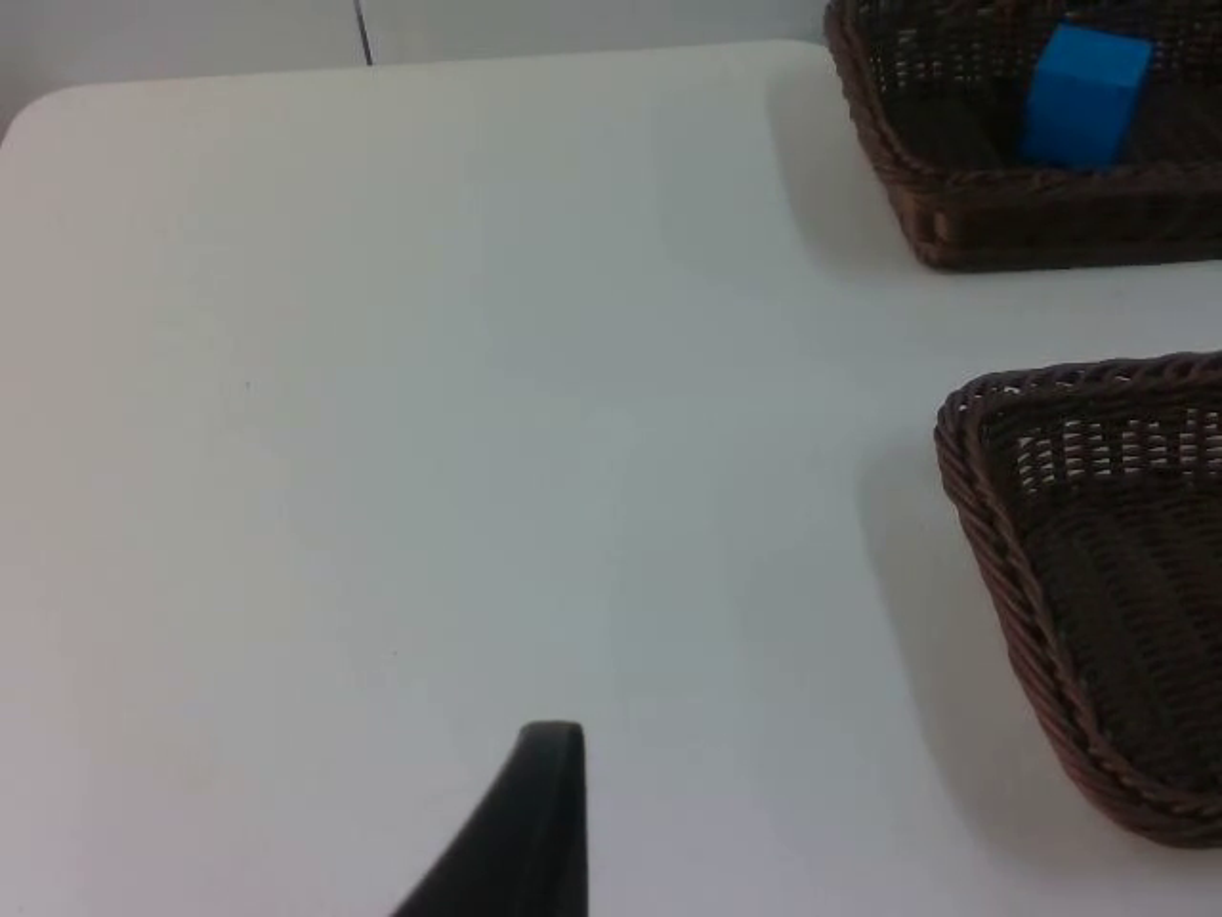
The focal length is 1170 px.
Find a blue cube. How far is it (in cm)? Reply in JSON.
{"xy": [1085, 94], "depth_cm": 58.4}
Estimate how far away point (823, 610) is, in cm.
46.7
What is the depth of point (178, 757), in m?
0.431
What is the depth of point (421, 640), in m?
0.462
